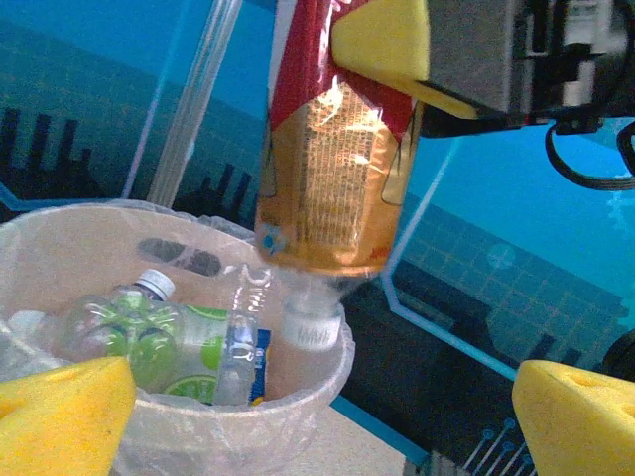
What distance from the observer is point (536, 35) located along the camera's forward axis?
0.15m

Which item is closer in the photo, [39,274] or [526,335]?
[39,274]

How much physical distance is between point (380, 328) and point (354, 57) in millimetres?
630

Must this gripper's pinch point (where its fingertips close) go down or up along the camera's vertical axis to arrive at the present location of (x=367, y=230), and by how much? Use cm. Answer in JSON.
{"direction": "up", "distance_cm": 3.7}

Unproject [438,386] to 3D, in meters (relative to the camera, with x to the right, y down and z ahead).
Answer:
(0.218, 0.269, 0.695)

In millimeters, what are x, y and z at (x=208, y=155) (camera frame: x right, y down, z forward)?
(-225, -170, 799)

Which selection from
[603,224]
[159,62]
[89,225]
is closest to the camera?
[89,225]

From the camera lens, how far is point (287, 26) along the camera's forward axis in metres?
0.15

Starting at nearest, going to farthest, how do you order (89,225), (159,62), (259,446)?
(259,446), (89,225), (159,62)

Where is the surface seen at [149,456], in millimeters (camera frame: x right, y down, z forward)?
(-77, 101, 175)

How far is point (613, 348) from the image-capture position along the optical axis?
1.932 ft

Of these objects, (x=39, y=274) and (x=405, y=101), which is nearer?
(x=405, y=101)

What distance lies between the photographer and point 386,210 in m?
0.17

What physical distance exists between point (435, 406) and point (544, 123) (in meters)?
0.65

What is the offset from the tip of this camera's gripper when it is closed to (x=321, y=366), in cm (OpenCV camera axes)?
(0.2, 6.6, 20.6)

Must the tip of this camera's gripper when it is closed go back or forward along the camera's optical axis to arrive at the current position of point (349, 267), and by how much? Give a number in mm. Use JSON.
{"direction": "forward", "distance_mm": 71}

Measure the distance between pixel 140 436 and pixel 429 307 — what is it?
1.917ft

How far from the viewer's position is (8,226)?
258 millimetres

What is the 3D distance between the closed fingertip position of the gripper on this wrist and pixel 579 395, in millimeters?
53

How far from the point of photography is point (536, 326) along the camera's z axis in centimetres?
63.2

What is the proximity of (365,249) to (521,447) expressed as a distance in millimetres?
692

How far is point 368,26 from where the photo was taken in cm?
14.2

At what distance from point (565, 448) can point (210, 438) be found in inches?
6.21

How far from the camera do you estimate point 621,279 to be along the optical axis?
58.5 centimetres

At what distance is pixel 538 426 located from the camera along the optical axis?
8.4 centimetres

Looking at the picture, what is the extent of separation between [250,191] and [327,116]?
0.64m

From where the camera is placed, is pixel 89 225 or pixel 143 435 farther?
pixel 89 225
